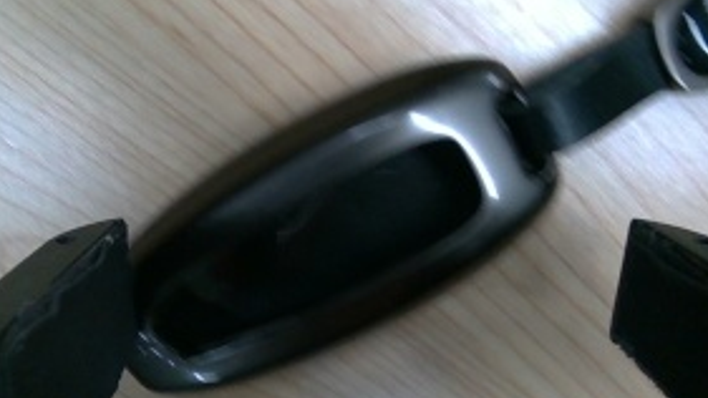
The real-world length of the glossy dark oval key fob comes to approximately 7 centimeters.
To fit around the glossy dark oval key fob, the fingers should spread 4 centimeters.
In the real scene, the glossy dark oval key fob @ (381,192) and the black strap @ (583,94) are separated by 4 centimeters, point to point.
